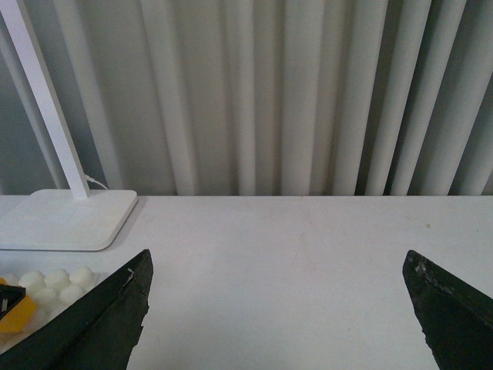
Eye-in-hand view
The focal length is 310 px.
For the TCP to reach the yellow block, what translation is needed in the TCP frame in m? Roughly is fine. Answer in a sentence.
Shift 0.24 m left, 0.19 m down and 0.12 m forward.
